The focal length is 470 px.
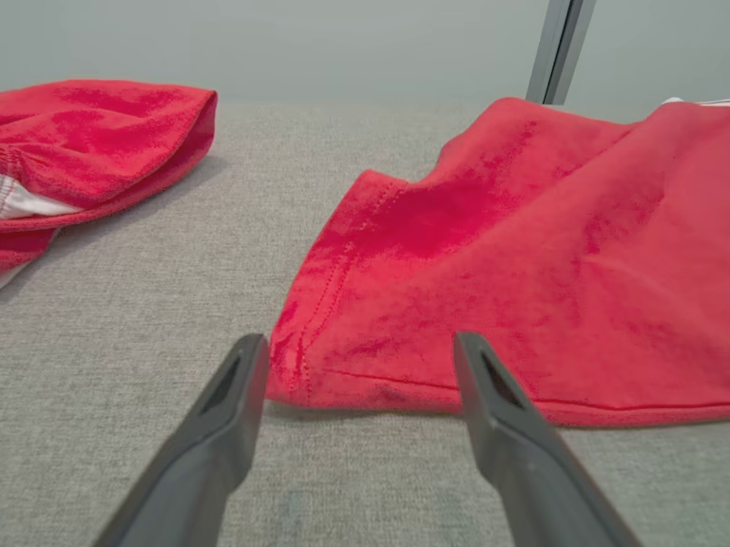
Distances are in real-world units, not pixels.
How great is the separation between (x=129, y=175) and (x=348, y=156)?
5.10 inches

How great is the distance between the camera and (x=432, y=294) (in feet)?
0.575

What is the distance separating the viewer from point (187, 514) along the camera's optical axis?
2.54 inches

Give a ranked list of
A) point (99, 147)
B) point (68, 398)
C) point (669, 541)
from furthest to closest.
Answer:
point (99, 147) → point (68, 398) → point (669, 541)

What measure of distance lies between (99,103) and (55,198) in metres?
0.080

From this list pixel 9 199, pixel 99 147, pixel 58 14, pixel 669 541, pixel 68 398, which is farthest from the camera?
pixel 58 14

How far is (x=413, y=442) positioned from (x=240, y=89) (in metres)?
0.648

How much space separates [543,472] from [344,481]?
3.42 inches

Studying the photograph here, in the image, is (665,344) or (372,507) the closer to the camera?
(372,507)

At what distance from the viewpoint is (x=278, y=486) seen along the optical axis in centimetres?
13.8

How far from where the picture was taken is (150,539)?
5.9cm

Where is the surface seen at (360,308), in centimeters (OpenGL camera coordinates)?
(-0.2, -1.3, -17.3)

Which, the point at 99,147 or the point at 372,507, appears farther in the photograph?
the point at 99,147

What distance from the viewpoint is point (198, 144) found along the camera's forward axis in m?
0.273

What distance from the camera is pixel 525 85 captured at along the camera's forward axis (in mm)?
696

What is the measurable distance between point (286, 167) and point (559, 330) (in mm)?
187

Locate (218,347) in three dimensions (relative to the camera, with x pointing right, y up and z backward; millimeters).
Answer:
(-56, -28, -177)

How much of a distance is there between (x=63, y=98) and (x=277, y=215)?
13.7 centimetres

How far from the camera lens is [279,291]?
20.0 cm

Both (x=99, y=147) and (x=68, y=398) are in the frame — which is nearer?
(x=68, y=398)

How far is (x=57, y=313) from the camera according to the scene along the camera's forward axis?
0.621 ft

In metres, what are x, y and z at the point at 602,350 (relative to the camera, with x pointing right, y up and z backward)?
(0.089, -0.029, -0.171)

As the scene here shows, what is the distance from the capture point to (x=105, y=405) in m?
0.157
